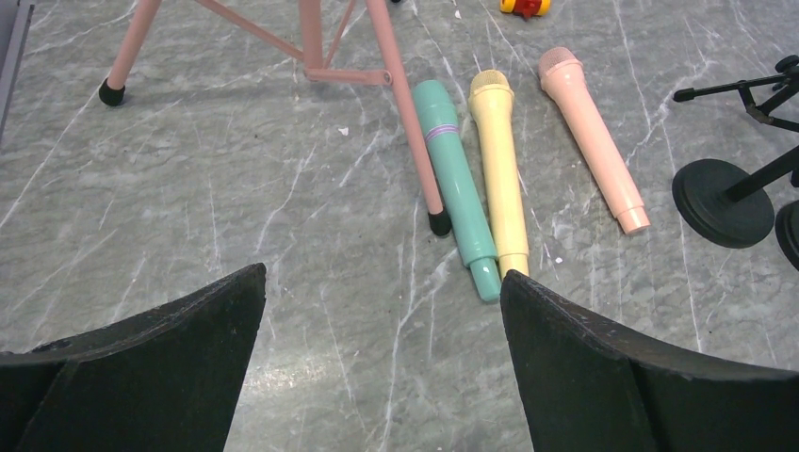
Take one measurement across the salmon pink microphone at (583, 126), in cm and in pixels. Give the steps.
Actual size ~ 23.0 cm
Edges: (550, 50), (631, 233)
Apparent size = sqrt((631 - 550)**2 + (233 - 50)**2) = 200 px
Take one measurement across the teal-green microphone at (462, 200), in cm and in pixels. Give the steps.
Actual size ~ 23.5 cm
Edges: (427, 81), (492, 302)
Apparent size = sqrt((492 - 427)**2 + (302 - 81)**2) = 230 px
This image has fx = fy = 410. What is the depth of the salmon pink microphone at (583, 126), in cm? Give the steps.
Depth = focal length * actual size / apparent size = 410 * 23.0 / 200 = 47.1 cm
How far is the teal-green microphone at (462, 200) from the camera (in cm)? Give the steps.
Depth = focal length * actual size / apparent size = 410 * 23.5 / 230 = 41.9 cm
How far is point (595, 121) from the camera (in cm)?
44.5
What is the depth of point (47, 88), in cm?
41.3
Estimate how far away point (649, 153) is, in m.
0.483
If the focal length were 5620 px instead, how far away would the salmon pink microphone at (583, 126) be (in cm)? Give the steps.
Depth = focal length * actual size / apparent size = 5620 * 23.0 / 200 = 646.3 cm
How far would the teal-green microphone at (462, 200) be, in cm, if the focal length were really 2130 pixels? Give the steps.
Depth = focal length * actual size / apparent size = 2130 * 23.5 / 230 = 217.6 cm
